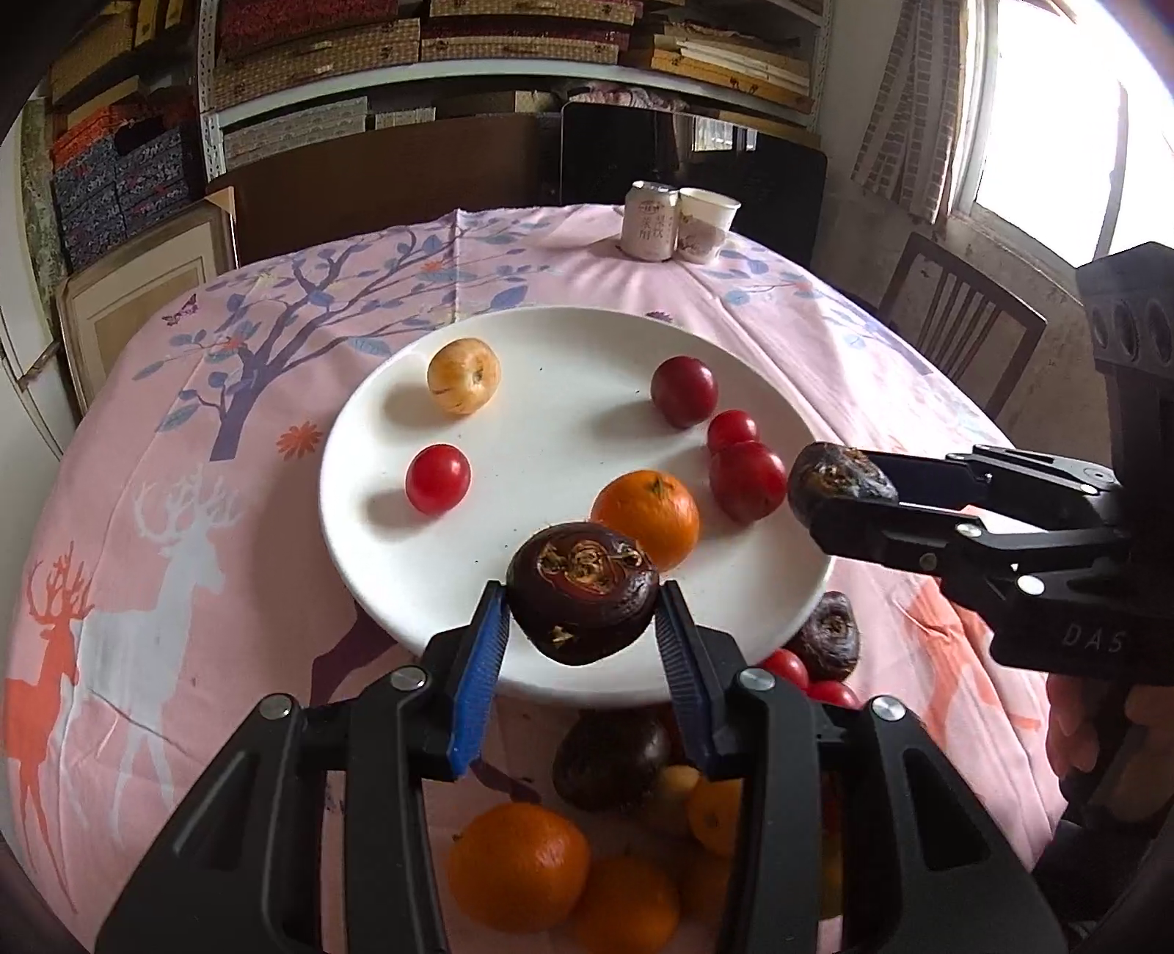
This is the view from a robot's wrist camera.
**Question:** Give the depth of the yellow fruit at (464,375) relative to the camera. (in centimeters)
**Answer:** In this image, the depth of the yellow fruit at (464,375) is roughly 23.3 cm.

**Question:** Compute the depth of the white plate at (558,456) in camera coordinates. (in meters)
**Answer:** From where the picture was taken, the white plate at (558,456) is about 0.243 m away.

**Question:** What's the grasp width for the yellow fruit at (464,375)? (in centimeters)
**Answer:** Edge to edge, the yellow fruit at (464,375) spans 4.2 cm.

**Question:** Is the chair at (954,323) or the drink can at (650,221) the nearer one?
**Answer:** The nearer to the camera, of the chair at (954,323) and the drink can at (650,221), is the drink can.

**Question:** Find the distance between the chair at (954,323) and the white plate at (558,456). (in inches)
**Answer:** The direct distance between the chair at (954,323) and the white plate at (558,456) works out to 36.6 in.

